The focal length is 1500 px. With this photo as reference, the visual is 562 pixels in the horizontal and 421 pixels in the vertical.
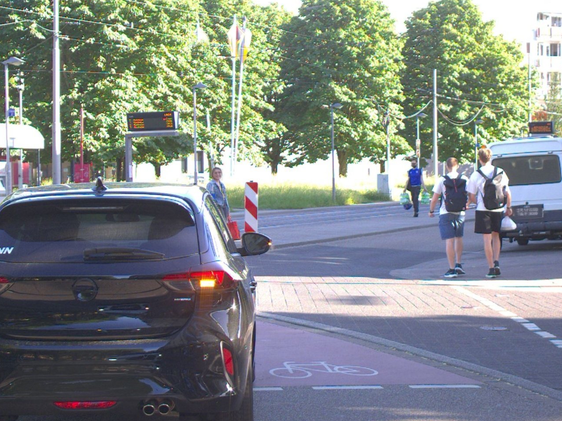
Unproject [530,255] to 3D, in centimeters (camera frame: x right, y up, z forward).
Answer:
(449, -79, 2723)

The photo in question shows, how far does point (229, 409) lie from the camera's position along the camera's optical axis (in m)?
7.39

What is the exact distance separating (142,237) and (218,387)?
86 centimetres

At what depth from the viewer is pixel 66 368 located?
731 centimetres

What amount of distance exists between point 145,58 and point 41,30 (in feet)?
16.6

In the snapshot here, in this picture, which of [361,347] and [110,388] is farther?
[361,347]

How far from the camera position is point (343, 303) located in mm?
17269

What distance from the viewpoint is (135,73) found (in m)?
66.8

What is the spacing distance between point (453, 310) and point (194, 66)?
5160 cm

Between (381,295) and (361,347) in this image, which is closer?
(361,347)

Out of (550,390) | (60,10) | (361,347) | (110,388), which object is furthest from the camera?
(60,10)

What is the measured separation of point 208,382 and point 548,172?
23063mm

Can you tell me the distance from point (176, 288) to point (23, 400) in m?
0.95

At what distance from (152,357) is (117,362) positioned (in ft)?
0.72

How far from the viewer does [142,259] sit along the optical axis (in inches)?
295

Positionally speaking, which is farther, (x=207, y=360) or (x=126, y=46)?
(x=126, y=46)

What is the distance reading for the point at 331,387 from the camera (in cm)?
1049

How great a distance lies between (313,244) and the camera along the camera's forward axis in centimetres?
3015

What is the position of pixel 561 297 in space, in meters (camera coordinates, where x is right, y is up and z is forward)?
(3.46, -1.07, 18.69)

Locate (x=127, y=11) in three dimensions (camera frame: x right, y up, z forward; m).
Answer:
(-5.89, 7.60, 57.41)

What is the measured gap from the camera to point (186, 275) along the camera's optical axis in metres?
7.44

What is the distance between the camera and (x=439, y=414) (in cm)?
944

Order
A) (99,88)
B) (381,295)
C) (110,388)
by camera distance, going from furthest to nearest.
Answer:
(99,88) > (381,295) > (110,388)
